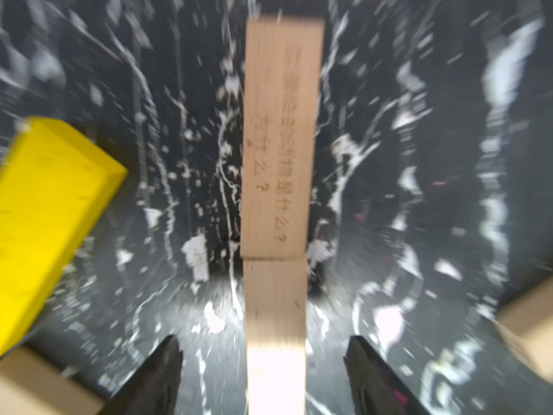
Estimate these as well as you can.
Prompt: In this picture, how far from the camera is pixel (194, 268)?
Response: approximately 0.111 m

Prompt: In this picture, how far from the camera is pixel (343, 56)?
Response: approximately 0.097 m

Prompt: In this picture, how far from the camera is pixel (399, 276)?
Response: approximately 0.118 m

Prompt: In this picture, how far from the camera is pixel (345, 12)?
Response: approximately 0.094 m

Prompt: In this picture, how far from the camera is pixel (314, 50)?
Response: approximately 0.083 m

